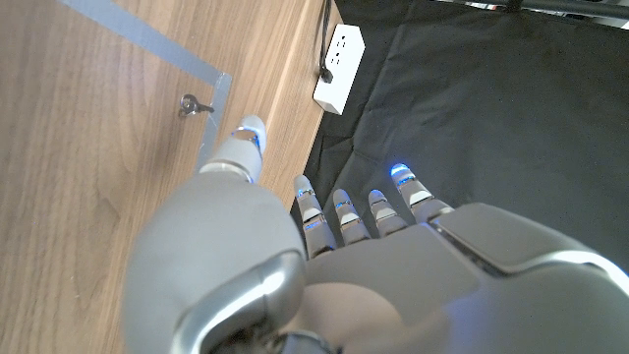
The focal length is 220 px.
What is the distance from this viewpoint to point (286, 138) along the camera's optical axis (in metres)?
0.420

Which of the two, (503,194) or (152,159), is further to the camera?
(503,194)

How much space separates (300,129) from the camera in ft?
1.478

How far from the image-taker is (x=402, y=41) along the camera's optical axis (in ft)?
1.743

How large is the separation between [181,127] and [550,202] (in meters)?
0.623

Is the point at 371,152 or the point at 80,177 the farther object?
the point at 371,152

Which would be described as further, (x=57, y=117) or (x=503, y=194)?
(x=503, y=194)

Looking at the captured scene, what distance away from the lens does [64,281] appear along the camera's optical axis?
202 millimetres

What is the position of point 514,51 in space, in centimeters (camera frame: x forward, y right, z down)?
(45.0, 41.1, -25.9)

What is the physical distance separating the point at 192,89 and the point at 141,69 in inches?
1.90

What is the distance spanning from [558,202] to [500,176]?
0.318 feet

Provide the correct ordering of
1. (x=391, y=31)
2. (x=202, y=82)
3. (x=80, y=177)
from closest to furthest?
(x=80, y=177)
(x=202, y=82)
(x=391, y=31)

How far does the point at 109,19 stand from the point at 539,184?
0.650 m

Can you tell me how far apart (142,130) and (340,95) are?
1.154 ft

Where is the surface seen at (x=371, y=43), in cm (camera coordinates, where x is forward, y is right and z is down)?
(55.8, 14.2, -33.9)

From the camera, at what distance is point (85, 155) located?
18.4 cm

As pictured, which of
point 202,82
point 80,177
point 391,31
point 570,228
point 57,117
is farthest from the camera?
point 391,31

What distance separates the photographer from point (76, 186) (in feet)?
0.608

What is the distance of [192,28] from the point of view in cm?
21.8

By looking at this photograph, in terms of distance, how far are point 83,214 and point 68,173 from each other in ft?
0.125

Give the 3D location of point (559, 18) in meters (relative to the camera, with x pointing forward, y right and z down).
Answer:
(0.426, 0.477, -0.305)

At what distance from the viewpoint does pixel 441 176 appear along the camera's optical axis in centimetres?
48.0

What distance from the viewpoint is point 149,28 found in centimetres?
19.1
